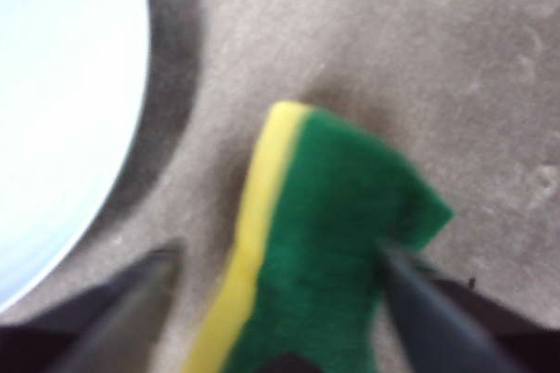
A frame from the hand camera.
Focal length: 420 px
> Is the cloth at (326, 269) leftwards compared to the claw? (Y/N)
N
